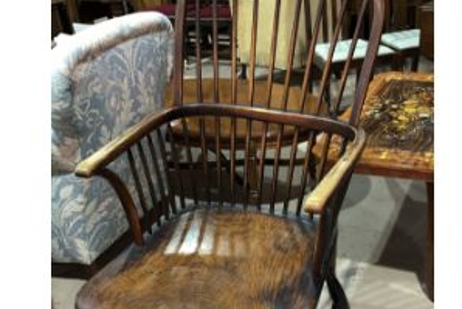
depth of the upholstered armchair at <95, 118>: 2.04 m.
